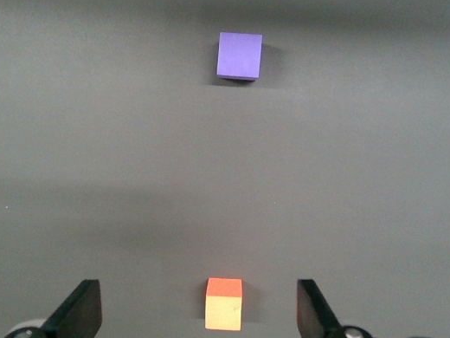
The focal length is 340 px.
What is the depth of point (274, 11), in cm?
52.8
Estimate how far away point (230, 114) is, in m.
0.560
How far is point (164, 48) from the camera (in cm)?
54.7
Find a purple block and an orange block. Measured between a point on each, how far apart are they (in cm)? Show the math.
Purple block: at (240, 50), depth ≈ 48.7 cm
Orange block: at (224, 292), depth ≈ 57.0 cm
Gap across the image ≈ 38.2 cm
Depth gap = 57.0 - 48.7 = 8.3 cm
Straight-line distance = sqrt(gap across the image^2 + depth gap^2) = sqrt(38.2^2 + 8.3^2) = 39.1 cm
